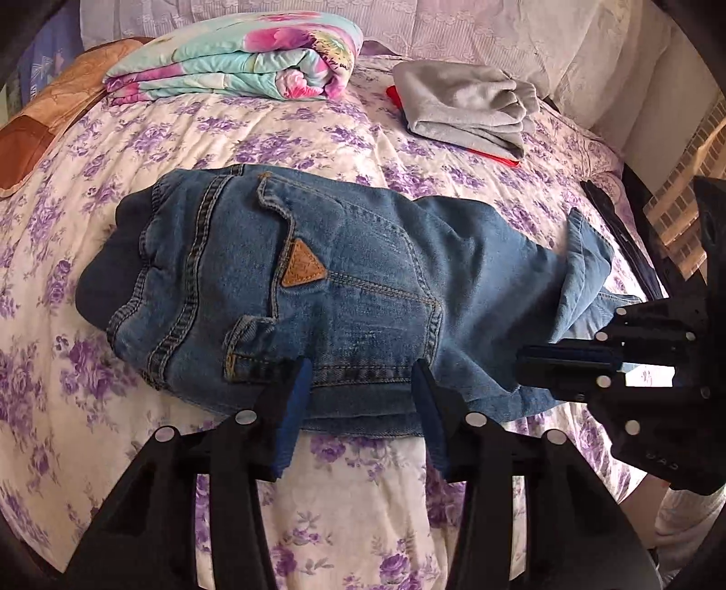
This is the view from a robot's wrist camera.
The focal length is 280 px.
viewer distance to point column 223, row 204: 0.12 metres
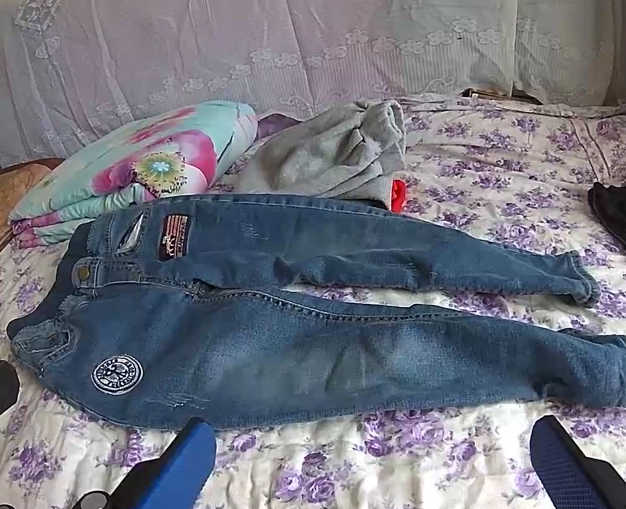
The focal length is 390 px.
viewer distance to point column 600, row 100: 0.67 metres
